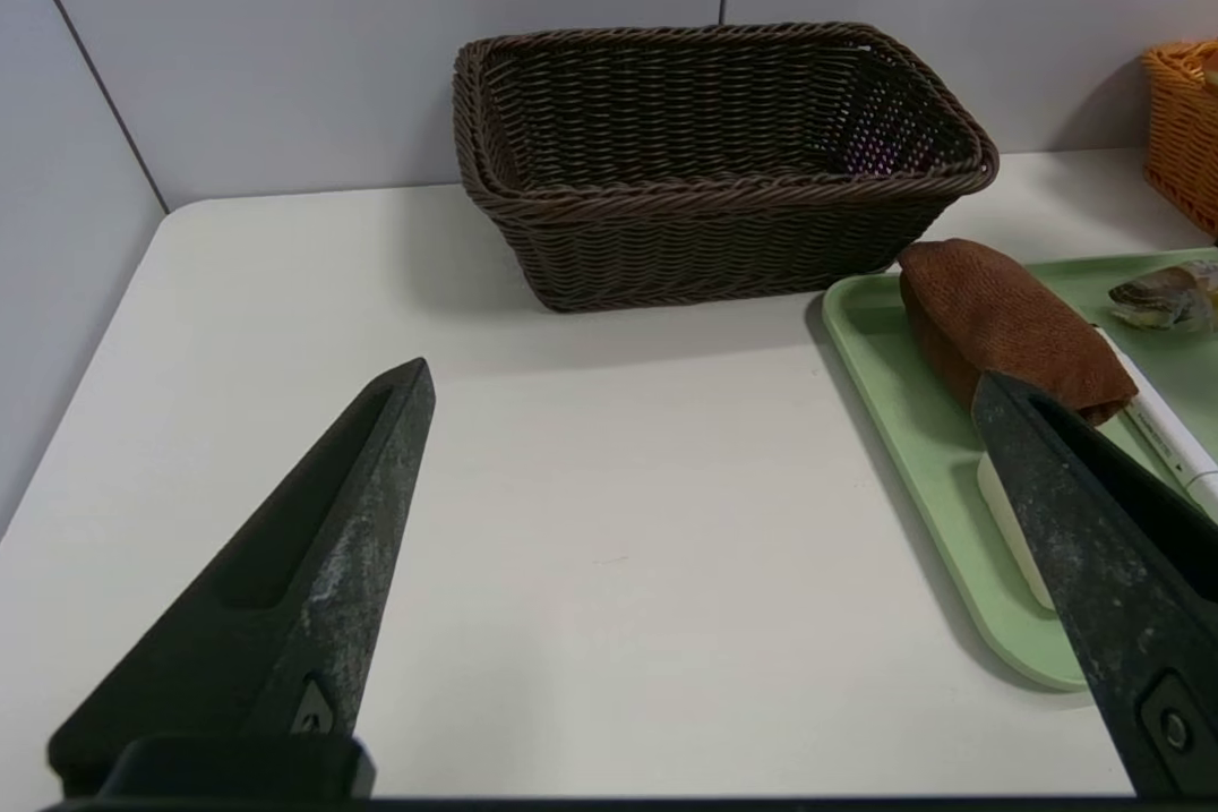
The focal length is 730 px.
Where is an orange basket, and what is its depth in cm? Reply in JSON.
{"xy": [1202, 155], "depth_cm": 52.0}
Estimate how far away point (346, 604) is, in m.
0.083
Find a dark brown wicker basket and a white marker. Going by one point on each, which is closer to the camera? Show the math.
Dark brown wicker basket: at (715, 155), depth ~ 54.7 cm
White marker: at (1177, 449), depth ~ 37.0 cm
Depths: 37.0 < 54.7
Closer to the camera: white marker
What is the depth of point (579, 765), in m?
0.275
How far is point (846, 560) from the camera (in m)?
0.339
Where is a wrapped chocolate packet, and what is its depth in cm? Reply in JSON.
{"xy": [1207, 296], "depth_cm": 42.7}
